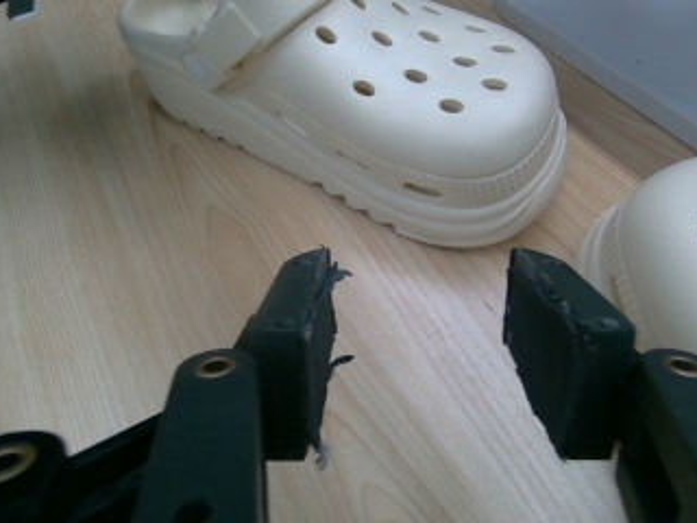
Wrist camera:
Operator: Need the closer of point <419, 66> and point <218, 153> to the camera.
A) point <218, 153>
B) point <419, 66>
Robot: B
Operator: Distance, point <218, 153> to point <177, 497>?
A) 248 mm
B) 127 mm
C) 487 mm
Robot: A
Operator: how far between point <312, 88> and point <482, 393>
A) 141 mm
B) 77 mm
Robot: A
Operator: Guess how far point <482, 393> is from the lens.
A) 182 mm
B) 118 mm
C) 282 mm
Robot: A
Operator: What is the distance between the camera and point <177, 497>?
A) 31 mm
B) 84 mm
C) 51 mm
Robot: C
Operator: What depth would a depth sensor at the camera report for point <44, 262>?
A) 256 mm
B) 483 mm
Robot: A
